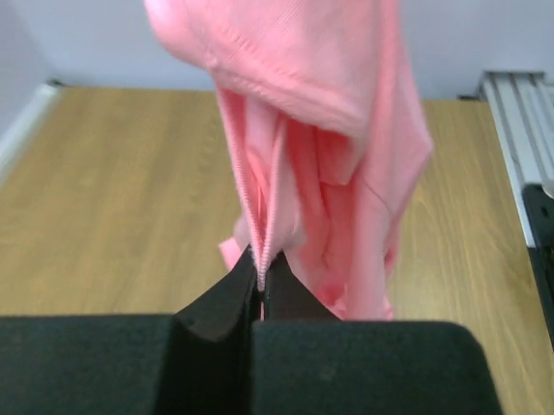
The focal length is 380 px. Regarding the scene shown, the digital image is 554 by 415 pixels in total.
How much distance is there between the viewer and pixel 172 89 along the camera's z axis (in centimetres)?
63.6

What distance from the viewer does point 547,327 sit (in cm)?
38.0

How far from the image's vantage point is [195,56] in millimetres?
100

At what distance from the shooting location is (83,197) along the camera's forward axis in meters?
0.52

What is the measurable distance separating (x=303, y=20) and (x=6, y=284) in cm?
50.2

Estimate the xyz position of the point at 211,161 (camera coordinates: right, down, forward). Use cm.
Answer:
(-9.3, -6.5, 53.7)

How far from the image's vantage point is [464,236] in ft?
1.46

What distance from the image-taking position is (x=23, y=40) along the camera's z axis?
0.61 metres

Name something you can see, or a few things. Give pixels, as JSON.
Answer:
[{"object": "t-shirt", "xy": [308, 130]}]

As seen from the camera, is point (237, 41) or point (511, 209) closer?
point (237, 41)

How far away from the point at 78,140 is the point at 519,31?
673 millimetres

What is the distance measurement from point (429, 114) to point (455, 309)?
30.1 centimetres

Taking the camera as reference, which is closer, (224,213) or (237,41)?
(237,41)

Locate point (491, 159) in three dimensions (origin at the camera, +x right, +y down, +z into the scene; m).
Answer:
(0.292, -0.065, 0.507)

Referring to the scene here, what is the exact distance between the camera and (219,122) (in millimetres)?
583

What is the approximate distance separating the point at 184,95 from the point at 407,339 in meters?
0.65

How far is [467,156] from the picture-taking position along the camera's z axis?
1.680 ft

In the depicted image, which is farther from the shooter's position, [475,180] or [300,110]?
[475,180]
